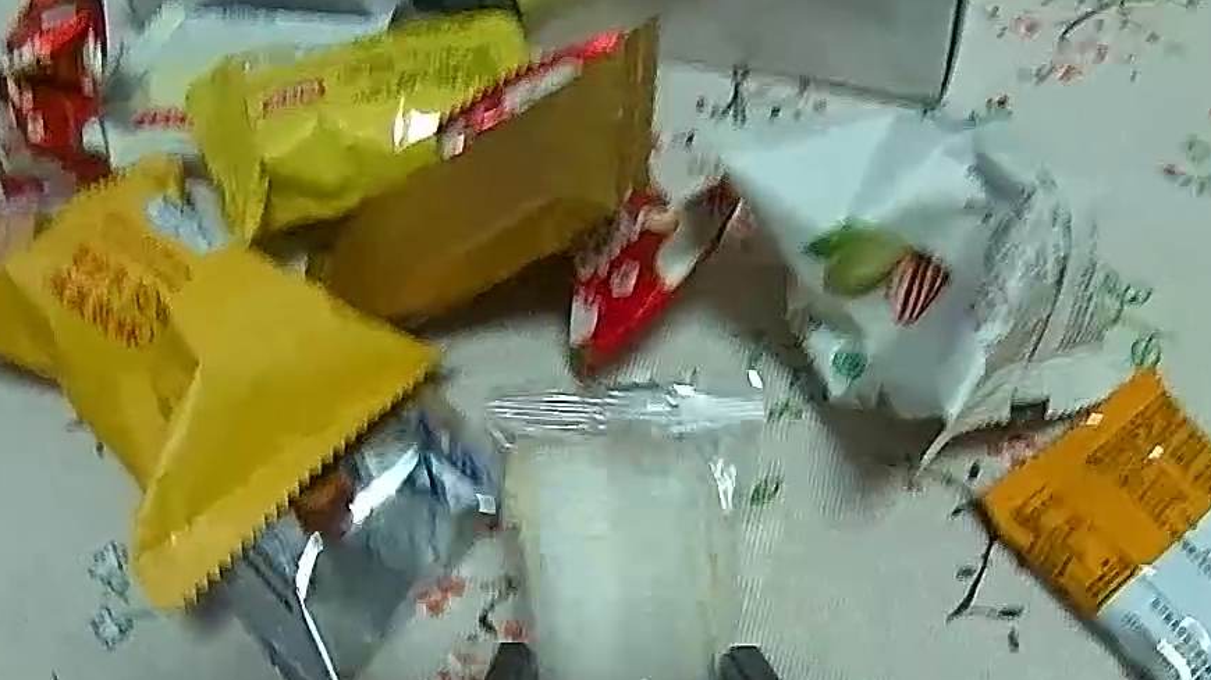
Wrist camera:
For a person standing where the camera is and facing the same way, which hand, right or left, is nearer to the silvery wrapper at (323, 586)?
left
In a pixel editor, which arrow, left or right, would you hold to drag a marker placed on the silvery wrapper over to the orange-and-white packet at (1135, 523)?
right
